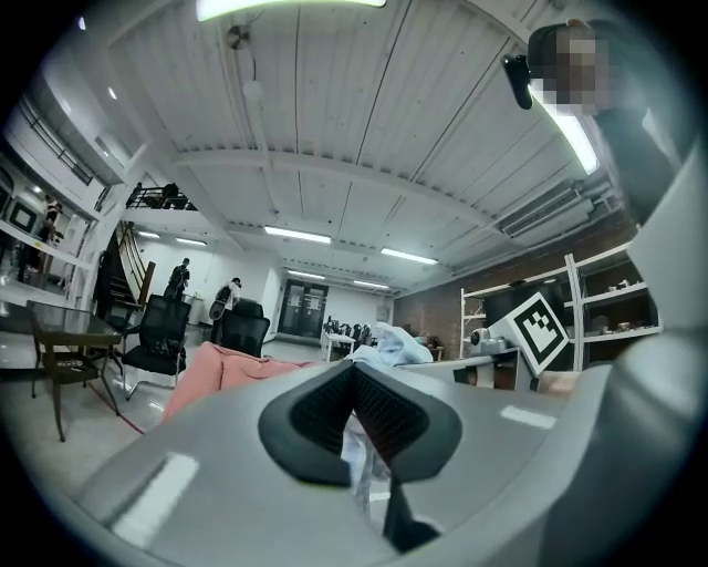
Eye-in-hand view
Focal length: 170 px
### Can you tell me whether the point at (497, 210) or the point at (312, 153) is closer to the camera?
the point at (312, 153)

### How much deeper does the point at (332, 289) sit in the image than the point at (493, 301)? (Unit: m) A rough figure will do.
~2.9 m

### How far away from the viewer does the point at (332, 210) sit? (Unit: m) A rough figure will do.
~2.9 m

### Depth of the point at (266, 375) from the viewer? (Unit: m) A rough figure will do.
~0.7 m

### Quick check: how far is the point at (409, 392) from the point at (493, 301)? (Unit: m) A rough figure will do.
~3.2 m

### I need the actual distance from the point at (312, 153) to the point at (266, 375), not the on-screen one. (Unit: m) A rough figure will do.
~2.3 m

